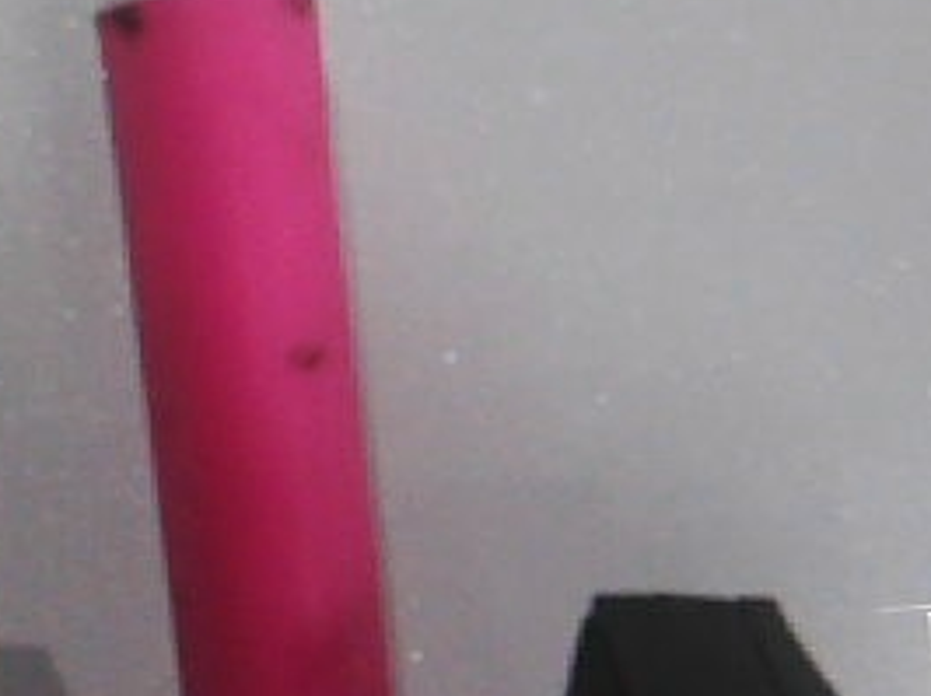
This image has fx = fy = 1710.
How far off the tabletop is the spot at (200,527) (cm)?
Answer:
1.5 cm
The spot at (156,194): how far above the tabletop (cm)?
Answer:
1.6 cm
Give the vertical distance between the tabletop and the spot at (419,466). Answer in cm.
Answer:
0.0 cm
